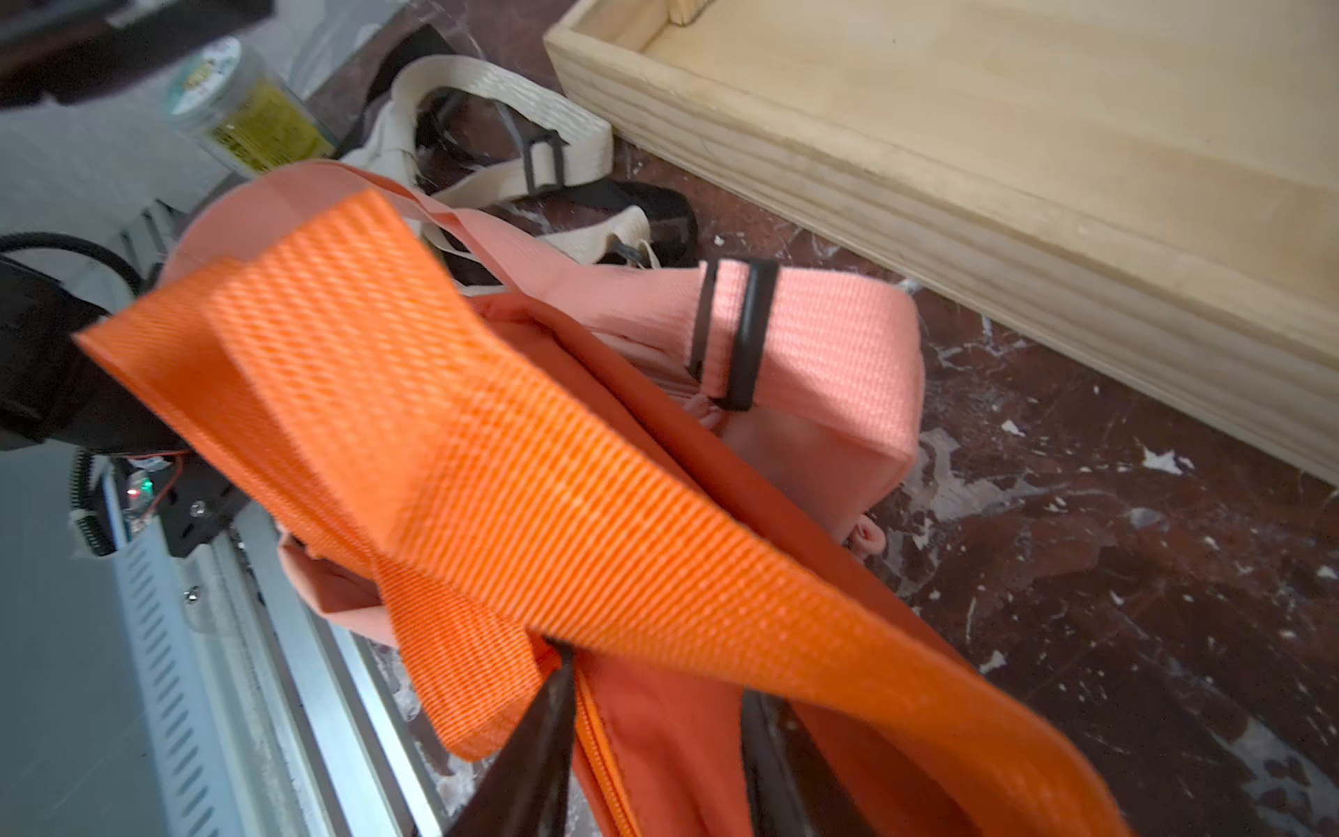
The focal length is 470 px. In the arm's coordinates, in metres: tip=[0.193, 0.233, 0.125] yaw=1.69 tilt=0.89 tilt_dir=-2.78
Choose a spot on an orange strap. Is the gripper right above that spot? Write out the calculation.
Orange strap: at (318, 361)
Spot straight below the gripper: (736, 658)
Gap right in the image ≈ -0.030 m
Gap up in the image ≈ 0.042 m
Image right, in the arm's axes = (cos(yaw), sin(yaw)) = (cos(1.69), sin(1.69)) = (-0.119, 0.993)
Image up, in the arm's axes = (-sin(yaw), cos(yaw)) = (-0.993, -0.119)
Move = gap right × image right + gap up × image up = -0.030 × (-0.119, 0.993) + 0.042 × (-0.993, -0.119) = (-0.038, -0.035) m
New position = tip + move = (0.193, 0.233) + (-0.038, -0.035) = (0.155, 0.198) m
Length of the move = √((-0.038)² + (-0.035)²) = 0.052 m
Lined up (within 0.02 m)? 0.052 ≥ 0.02, so no
